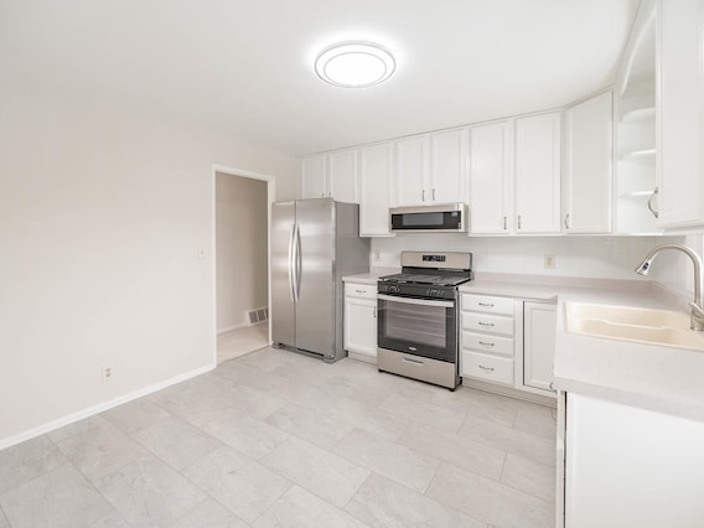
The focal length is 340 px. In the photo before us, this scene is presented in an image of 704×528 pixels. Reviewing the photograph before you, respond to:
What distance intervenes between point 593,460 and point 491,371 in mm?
2014

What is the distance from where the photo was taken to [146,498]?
1744 mm

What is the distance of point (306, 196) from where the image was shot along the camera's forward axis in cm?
439

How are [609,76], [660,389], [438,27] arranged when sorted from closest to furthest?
[660,389] → [438,27] → [609,76]

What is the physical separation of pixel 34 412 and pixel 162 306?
1096 mm

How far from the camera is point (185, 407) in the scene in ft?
8.83

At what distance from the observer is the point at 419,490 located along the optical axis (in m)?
1.82

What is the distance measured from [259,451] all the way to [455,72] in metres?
2.75

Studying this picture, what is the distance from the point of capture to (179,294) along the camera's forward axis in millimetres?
3173

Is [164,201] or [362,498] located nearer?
[362,498]

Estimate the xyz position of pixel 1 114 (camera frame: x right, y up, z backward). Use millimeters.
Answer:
(-2285, 974, -2150)

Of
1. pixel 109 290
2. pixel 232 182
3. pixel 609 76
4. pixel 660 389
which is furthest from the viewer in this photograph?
pixel 232 182

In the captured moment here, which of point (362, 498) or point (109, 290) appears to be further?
point (109, 290)

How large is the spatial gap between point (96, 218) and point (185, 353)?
144 cm

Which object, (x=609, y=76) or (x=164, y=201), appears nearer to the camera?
(x=609, y=76)

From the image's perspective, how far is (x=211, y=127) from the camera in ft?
10.5

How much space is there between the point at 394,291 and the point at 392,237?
0.98 meters

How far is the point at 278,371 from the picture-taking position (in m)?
3.43

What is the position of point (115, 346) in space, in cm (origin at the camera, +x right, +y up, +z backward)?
(-195, -68, -273)

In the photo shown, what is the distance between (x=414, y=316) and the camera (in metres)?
3.15

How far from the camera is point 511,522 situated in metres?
1.60

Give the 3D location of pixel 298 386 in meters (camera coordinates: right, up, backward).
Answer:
(-0.50, -1.12, -3.08)

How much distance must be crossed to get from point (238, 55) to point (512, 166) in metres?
2.36
